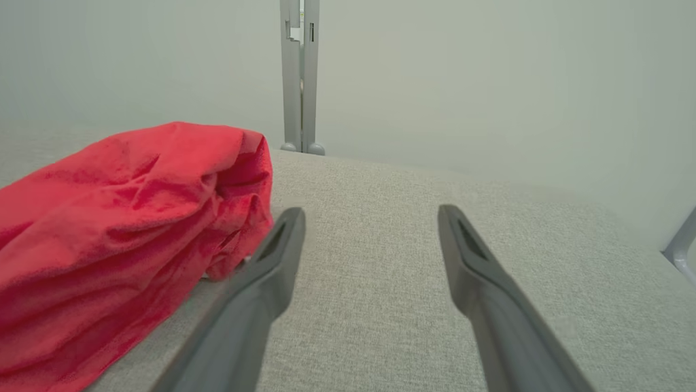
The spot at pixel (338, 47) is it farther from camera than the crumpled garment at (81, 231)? yes
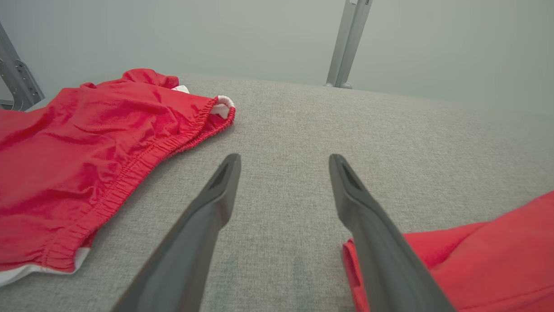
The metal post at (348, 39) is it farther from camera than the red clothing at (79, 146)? yes
